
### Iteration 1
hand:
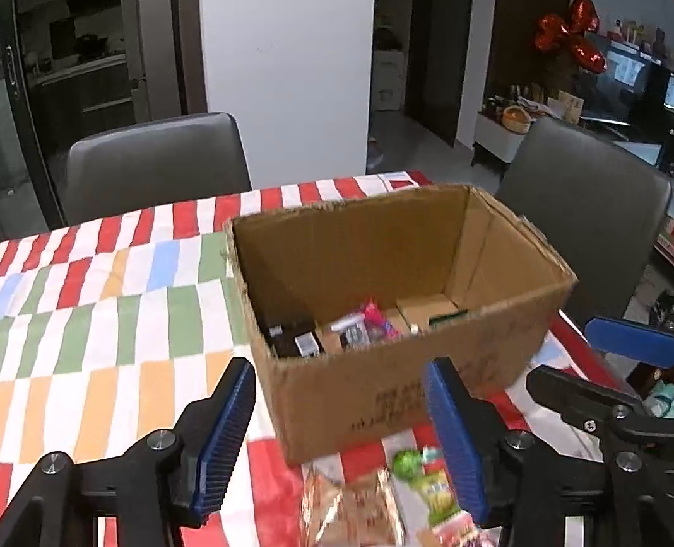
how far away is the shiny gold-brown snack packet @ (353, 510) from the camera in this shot about 23.4 centimetres
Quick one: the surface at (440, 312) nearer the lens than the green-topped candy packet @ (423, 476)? no
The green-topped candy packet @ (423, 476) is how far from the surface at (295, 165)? about 134.1 centimetres
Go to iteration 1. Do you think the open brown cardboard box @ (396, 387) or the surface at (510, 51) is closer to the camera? the open brown cardboard box @ (396, 387)

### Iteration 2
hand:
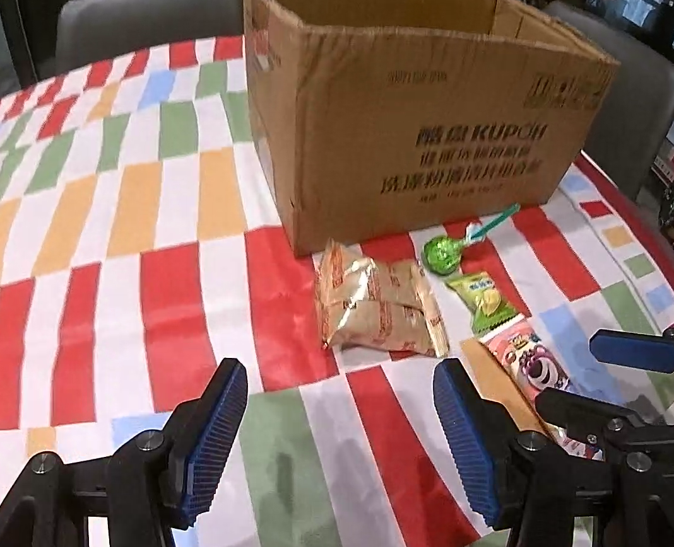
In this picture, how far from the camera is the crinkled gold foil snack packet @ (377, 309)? about 19.6 centimetres

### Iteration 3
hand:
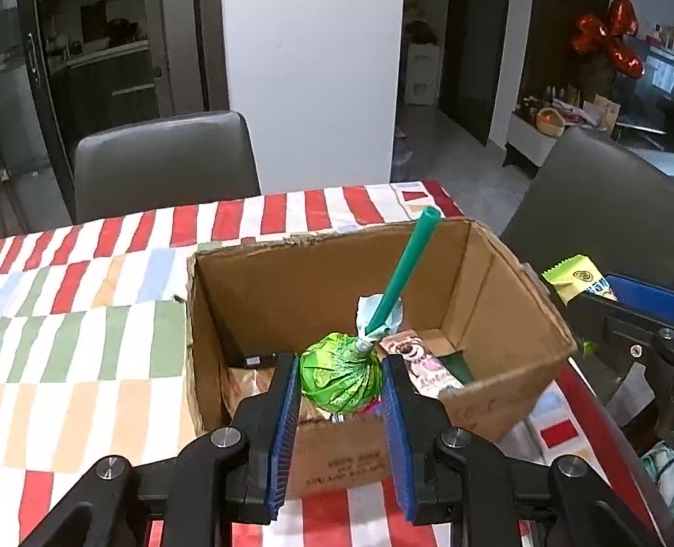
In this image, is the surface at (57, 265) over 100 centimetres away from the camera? no
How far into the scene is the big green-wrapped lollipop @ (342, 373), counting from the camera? about 10.8 centimetres
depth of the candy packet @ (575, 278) about 14.2 centimetres
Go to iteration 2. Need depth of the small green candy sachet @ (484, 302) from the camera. about 22.7 centimetres

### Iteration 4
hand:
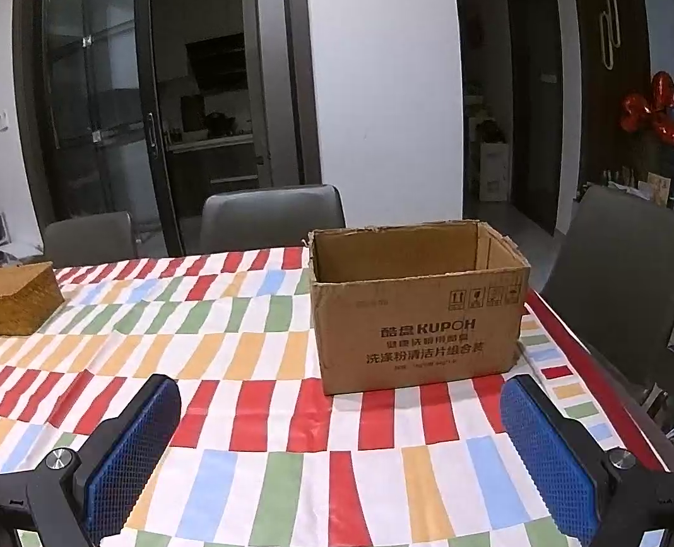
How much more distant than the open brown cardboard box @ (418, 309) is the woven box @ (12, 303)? about 16.6 centimetres
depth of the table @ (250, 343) about 55.1 centimetres
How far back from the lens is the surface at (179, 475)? about 33.6 centimetres

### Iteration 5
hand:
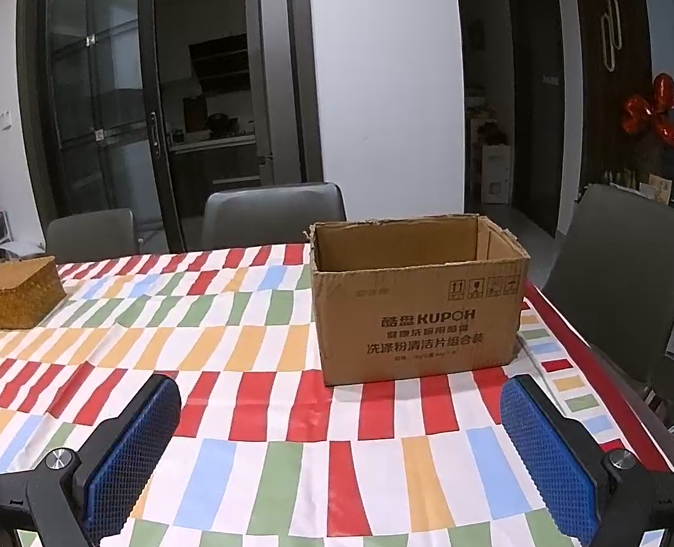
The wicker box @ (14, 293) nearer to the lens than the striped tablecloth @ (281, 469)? no
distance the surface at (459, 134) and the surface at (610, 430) about 140.8 centimetres
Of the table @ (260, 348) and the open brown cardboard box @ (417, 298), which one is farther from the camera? the table
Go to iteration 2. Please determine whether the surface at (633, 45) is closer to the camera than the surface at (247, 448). no
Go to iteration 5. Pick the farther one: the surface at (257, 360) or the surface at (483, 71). the surface at (483, 71)
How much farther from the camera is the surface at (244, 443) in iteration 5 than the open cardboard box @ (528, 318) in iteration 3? 10.8 centimetres
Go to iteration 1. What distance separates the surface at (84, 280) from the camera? about 46.3 centimetres
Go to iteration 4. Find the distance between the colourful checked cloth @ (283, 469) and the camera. about 34.8 centimetres
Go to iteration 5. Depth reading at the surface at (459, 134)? about 148.9 centimetres
